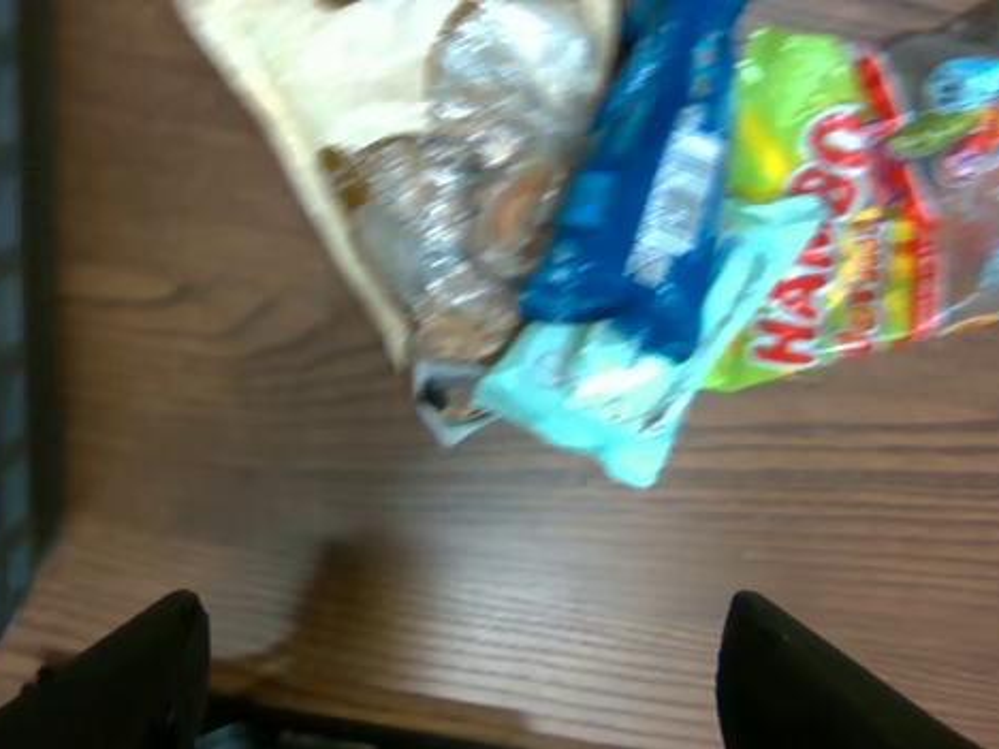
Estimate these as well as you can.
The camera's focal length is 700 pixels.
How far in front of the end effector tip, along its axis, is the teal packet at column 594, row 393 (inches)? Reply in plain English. 6.5 in along the approach axis.
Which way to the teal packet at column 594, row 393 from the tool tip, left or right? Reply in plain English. Confirmed: right.
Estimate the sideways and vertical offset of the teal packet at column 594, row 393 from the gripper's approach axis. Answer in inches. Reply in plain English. You'd move 2.1 in to the right and 1.8 in down.
